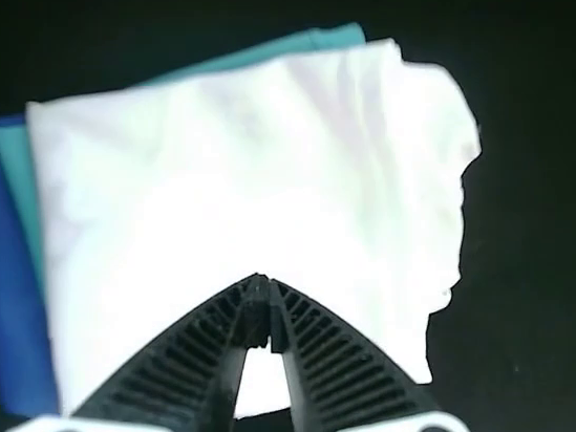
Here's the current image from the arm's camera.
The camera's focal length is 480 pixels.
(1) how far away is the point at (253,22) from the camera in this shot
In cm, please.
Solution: around 25.6 centimetres
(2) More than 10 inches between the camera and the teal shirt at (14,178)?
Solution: no
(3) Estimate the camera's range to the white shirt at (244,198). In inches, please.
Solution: around 9.3 inches
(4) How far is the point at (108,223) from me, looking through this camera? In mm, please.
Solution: around 214 millimetres
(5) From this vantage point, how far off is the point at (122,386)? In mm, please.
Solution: around 89 millimetres
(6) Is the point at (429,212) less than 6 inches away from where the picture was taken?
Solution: no
